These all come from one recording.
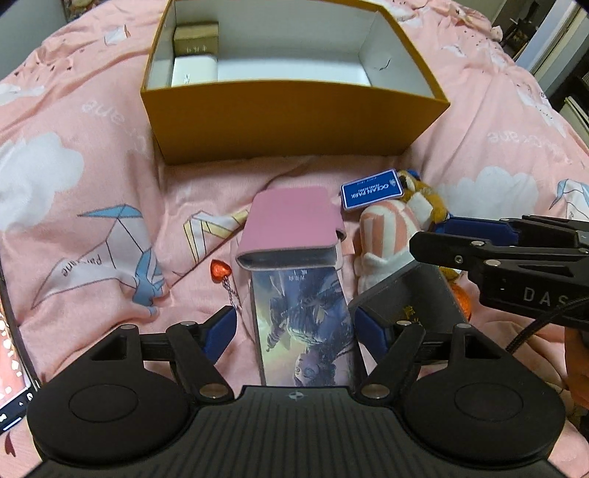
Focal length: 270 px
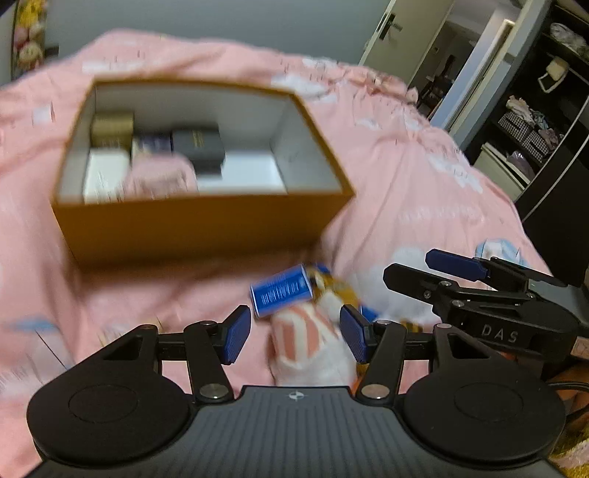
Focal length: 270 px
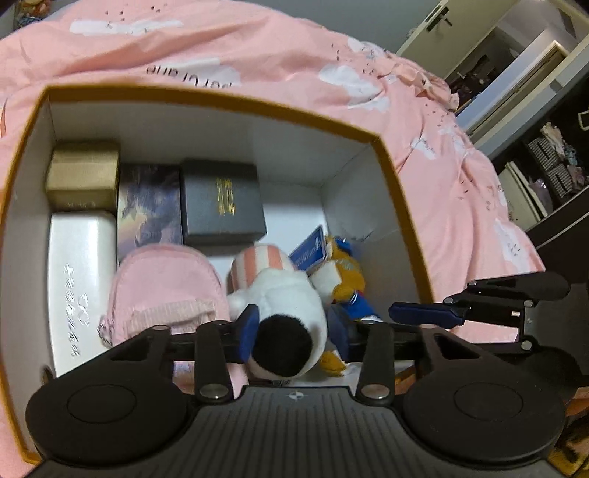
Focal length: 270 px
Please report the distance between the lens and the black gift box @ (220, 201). The black gift box @ (220, 201) sits about 0.230 meters away.
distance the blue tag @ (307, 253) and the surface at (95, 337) 0.191 meters
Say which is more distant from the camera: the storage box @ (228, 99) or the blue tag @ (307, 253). The more distant is the blue tag.
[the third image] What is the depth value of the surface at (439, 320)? 0.173 meters.
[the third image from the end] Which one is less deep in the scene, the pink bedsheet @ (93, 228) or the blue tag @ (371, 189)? The pink bedsheet is in front.
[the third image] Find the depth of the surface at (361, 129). Approximately 0.240 meters.
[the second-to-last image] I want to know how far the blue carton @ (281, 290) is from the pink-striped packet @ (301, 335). It comes to 0.064 meters.
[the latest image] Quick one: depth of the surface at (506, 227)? About 0.442 meters from the camera.
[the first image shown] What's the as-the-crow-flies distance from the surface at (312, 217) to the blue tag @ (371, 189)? My estimate is 0.086 meters.
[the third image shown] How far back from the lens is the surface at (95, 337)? Around 0.147 meters.
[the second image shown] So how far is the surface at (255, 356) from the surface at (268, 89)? Around 0.352 meters.
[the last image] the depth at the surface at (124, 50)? About 0.255 meters.
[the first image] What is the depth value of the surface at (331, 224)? I'd say 0.202 meters.
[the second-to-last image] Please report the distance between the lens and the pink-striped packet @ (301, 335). I'd estimate 0.217 meters.
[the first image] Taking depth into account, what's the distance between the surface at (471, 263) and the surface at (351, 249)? About 0.140 meters, straight-line.
